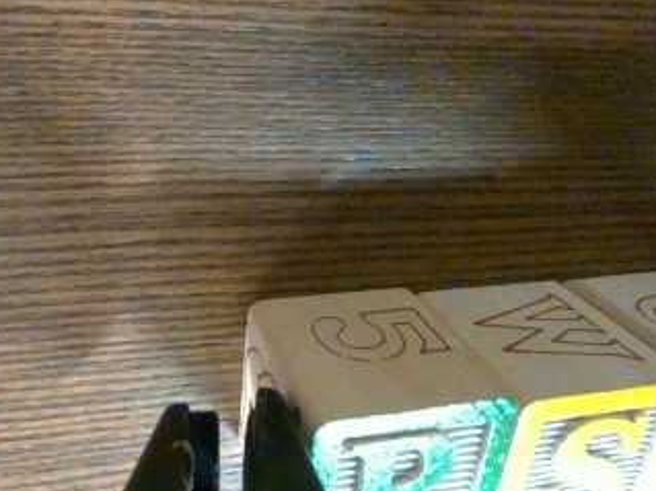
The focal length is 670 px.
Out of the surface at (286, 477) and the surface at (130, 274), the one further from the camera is the surface at (130, 274).
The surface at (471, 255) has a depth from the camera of 126 millimeters.
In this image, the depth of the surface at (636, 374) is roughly 110 millimeters.
